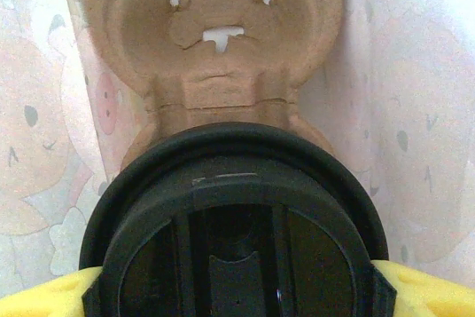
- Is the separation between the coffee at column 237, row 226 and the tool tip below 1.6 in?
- Yes.
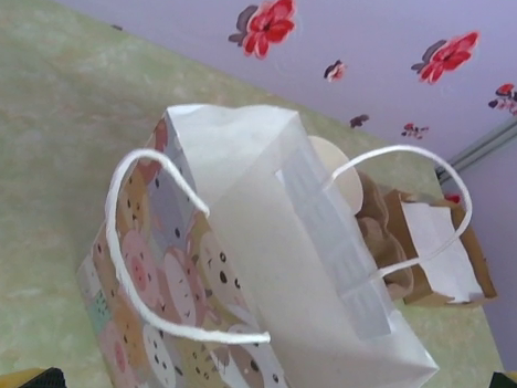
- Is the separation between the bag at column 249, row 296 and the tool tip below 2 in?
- No.
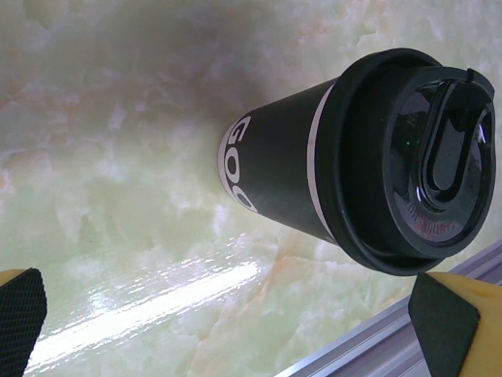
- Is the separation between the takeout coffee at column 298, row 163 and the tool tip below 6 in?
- Yes.
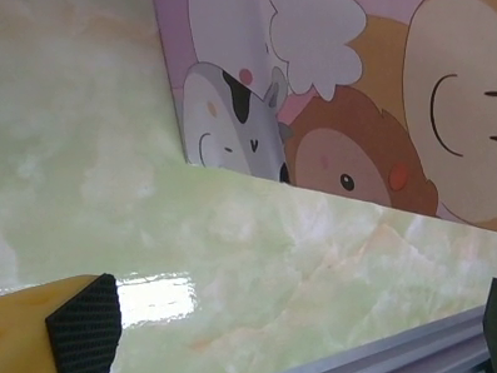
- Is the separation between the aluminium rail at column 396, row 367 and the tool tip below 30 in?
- Yes.
